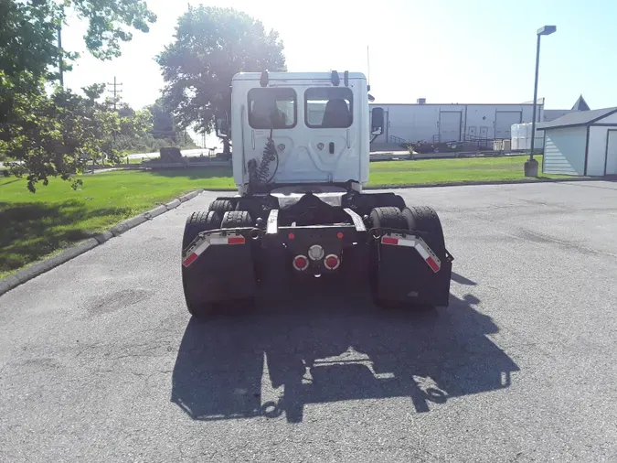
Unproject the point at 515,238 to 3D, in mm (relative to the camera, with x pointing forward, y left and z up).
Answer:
(9914, -3948, -130)

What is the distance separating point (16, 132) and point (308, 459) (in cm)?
1383

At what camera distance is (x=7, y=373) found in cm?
426

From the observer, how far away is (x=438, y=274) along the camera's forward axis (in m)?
5.14

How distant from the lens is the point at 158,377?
412cm

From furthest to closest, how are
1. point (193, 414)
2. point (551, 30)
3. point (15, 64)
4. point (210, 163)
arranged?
point (210, 163) > point (551, 30) > point (15, 64) > point (193, 414)

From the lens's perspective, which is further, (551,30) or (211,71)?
(211,71)

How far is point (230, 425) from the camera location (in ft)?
11.1

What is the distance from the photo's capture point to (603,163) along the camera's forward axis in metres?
25.6

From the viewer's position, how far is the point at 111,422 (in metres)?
3.44

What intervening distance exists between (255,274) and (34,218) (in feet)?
32.3

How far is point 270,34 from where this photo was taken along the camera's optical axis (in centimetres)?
4847

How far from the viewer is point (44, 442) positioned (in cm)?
322

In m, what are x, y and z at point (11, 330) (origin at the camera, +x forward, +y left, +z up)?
(5.32, 3.03, -1.01)

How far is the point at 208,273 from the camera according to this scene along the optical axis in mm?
5066

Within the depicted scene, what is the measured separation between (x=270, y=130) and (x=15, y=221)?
8.09 m

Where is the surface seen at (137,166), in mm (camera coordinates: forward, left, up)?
(38219, 12538, 4727)

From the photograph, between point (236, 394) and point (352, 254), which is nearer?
point (236, 394)

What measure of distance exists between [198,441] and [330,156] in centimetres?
528

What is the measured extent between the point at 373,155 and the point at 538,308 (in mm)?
42681

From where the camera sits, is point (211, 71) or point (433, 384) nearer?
point (433, 384)

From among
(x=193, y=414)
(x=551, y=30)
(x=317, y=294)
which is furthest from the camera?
(x=551, y=30)

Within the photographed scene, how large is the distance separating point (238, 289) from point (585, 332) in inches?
131
